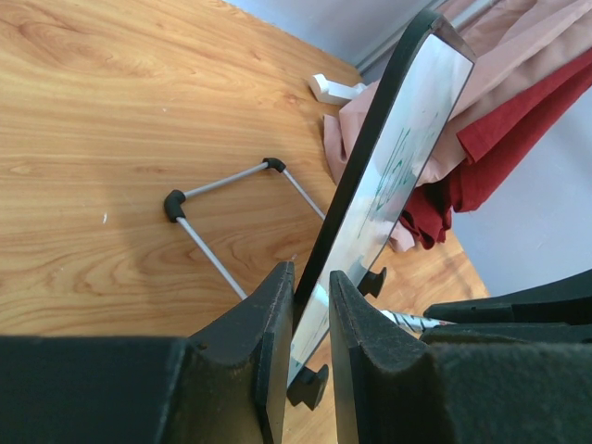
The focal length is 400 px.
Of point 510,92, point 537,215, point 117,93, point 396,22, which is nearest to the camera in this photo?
point 117,93

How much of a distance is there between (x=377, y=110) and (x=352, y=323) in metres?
0.062

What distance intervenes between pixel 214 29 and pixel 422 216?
14.67 inches

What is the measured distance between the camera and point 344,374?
0.259 feet

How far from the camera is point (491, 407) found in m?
0.030

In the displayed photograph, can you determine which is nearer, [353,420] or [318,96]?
[353,420]

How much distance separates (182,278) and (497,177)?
15.78 inches

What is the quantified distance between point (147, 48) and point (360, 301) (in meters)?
0.332

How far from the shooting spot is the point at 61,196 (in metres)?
0.226

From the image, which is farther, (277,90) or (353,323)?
(277,90)

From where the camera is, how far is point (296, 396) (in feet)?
0.854

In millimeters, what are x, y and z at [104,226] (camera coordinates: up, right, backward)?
(-3, -111, -235)

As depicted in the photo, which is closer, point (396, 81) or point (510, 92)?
point (396, 81)

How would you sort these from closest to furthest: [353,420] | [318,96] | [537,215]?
[353,420]
[318,96]
[537,215]

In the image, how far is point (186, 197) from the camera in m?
0.292

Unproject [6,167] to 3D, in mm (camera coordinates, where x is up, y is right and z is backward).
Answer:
(28, -150, -212)

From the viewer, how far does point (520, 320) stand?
208 mm

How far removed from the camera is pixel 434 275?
0.584m

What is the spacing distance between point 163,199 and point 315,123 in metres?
0.308

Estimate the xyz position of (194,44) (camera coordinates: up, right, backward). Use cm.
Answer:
(18.0, -10.3, -41.1)

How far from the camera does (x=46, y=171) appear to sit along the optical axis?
0.227m

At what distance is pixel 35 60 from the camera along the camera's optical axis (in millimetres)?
259

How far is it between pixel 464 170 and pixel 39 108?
439 millimetres
